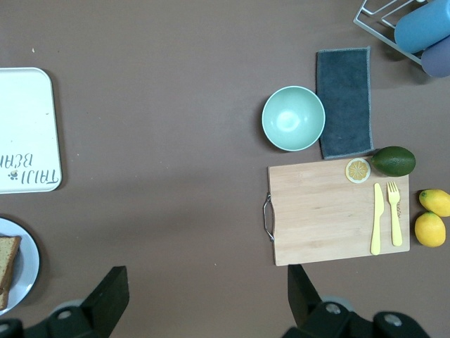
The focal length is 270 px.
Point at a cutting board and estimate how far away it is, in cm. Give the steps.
Location: (322, 210)
Edges: (273, 215), (409, 204)
Span in pixels = √((409 - 273)² + (215 - 204)²) = 136 px
Real span ≈ 32.4 cm
Distance from the camera = focal length · real span / span in pixels = 270 · 32.4 / 136 = 64.3 cm
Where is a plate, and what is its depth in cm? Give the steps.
Location: (30, 167)
Edges: (30, 67), (30, 191)
Span in pixels = 191 - 67 = 124 px
Real span ≈ 26.8 cm
Distance from the camera = focal length · real span / span in pixels = 270 · 26.8 / 124 = 58.4 cm
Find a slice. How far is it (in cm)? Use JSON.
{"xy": [13, 243], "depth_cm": 59.3}
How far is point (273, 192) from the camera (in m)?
0.619
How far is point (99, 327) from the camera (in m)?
0.114
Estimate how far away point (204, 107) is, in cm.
60.2
